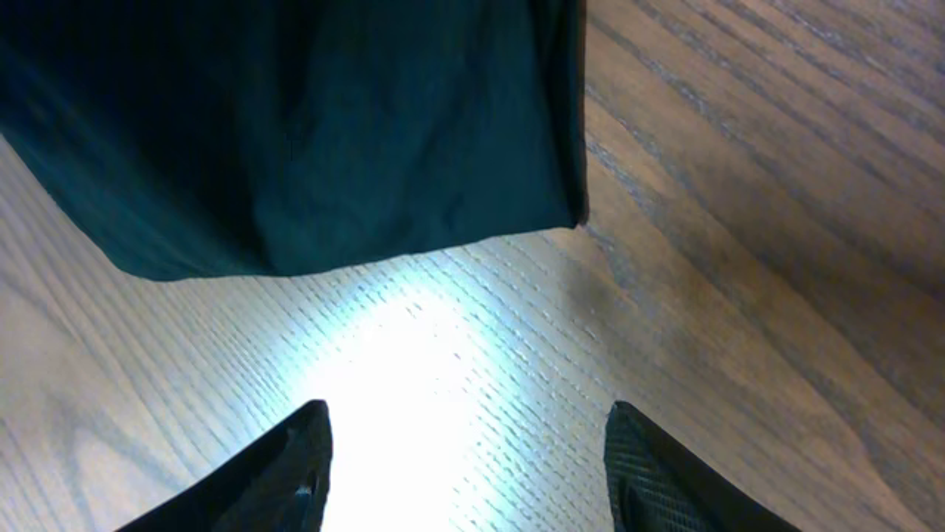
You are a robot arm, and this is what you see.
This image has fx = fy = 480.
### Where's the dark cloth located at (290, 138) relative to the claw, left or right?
left

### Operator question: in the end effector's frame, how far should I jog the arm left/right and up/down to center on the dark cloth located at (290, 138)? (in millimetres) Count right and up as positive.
-68, 39

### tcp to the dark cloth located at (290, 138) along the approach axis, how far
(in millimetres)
113

